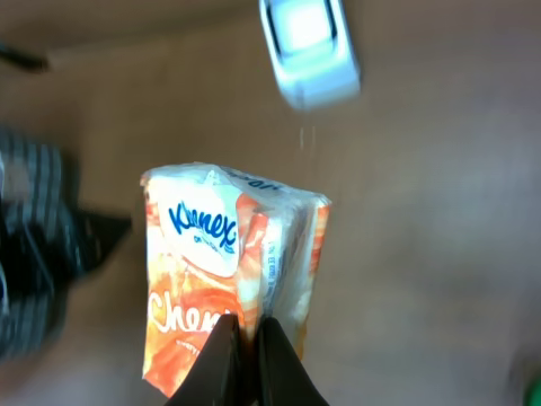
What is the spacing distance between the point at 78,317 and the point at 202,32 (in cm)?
51.5

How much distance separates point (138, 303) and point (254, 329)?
1.716 ft

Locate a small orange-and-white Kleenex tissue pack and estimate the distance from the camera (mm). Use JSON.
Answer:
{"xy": [232, 271], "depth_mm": 90}

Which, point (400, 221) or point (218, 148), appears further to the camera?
point (218, 148)

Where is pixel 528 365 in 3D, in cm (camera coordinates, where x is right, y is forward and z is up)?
(23.6, 34.4, -14.9)

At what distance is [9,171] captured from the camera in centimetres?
32.4

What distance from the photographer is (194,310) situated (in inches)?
3.91

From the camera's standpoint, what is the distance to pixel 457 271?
0.379 metres

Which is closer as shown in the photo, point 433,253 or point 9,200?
point 9,200

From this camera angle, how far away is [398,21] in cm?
44.2

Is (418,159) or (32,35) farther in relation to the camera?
(32,35)

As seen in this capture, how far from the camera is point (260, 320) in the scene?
0.085m

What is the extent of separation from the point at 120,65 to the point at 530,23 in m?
0.609

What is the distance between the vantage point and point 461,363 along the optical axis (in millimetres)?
365

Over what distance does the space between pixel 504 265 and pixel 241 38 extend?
445 mm

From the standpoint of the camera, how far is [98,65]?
2.238 ft

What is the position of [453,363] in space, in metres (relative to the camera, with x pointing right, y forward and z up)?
(0.181, 0.368, -0.159)

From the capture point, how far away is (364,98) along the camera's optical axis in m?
0.447
